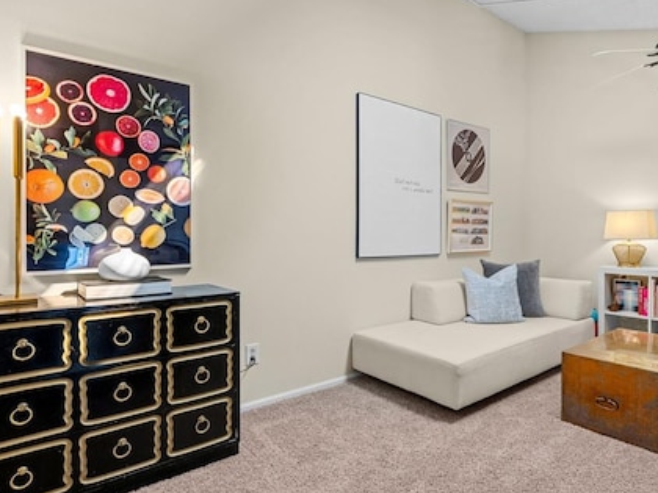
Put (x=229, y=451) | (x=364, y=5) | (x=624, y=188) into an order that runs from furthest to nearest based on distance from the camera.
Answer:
(x=624, y=188), (x=364, y=5), (x=229, y=451)

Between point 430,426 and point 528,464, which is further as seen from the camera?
point 430,426

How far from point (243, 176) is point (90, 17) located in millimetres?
1017

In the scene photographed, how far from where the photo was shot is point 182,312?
2167mm

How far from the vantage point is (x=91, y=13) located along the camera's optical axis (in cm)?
235

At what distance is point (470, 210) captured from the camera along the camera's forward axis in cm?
406

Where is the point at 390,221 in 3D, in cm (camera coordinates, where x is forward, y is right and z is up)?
(347, 48, 19)

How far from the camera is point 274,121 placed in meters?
2.90

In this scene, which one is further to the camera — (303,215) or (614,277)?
(614,277)

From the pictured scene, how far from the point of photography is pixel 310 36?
304 centimetres

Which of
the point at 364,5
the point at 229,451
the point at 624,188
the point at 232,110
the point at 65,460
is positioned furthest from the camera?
the point at 624,188

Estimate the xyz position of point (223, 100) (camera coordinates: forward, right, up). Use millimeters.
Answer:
(2708, -575, 819)

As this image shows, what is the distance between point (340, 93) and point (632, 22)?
267cm

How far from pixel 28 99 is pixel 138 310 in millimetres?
1046

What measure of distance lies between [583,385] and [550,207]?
2529 mm

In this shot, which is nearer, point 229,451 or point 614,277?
point 229,451

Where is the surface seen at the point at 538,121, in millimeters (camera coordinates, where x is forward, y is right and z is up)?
(4513, 2141, 1279)

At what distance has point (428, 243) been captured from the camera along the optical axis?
12.2ft

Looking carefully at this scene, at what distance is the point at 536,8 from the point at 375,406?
3.54m

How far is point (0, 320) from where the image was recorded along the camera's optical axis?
1.78 m

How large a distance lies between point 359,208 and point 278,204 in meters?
0.64

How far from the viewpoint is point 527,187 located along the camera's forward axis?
15.1ft

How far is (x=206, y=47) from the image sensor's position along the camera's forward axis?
265 cm
